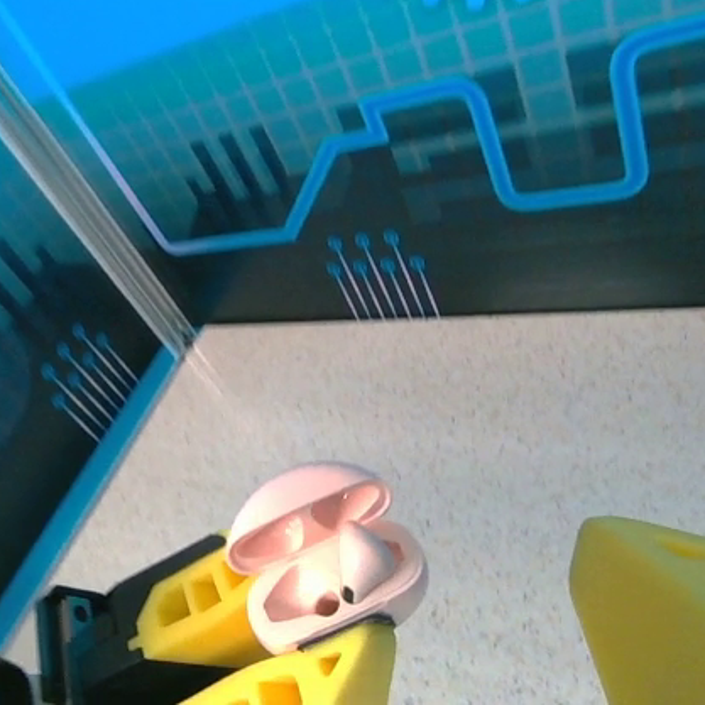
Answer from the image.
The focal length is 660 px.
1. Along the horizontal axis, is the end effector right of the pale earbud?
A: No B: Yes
A: No
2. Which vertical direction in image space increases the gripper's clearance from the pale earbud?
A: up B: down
A: up
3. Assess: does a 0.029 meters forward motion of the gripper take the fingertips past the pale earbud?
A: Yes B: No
B: No
